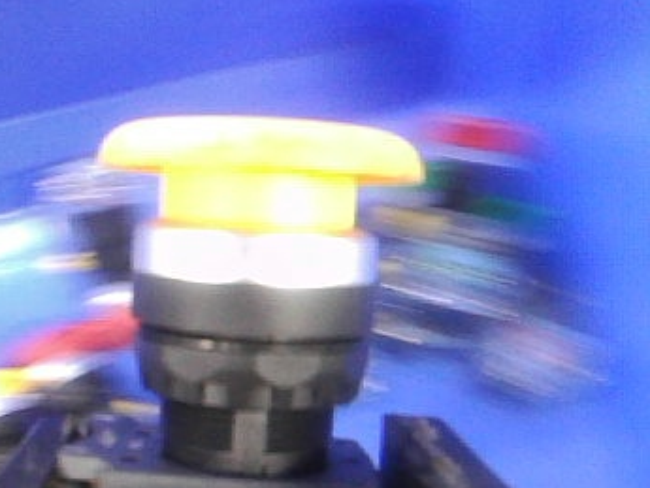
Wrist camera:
Measured across, the yellow button at (245, 172) comes to 0.012 m.
Along its longest axis, the yellow button at (245, 172) measures 0.035 m.
The yellow button at (245, 172) appears at a camera distance of 0.105 m.
